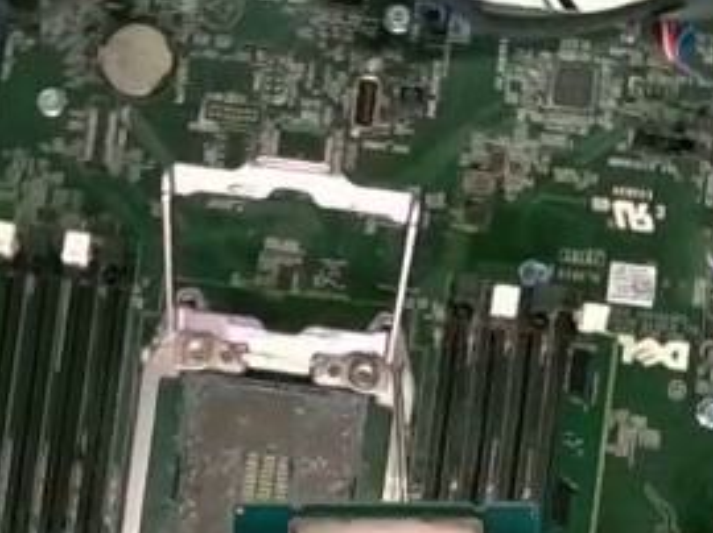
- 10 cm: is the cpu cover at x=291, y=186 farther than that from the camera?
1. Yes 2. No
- 1
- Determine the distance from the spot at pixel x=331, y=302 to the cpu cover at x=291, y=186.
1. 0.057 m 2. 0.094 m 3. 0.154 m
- 1
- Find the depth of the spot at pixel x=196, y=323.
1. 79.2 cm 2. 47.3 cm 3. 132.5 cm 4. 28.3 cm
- 4
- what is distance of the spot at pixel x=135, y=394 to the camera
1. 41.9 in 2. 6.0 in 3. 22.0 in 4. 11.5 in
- 4
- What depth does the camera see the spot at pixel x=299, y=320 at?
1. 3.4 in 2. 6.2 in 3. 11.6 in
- 3
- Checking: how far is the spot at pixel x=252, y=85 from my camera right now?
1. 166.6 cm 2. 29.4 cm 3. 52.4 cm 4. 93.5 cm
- 2
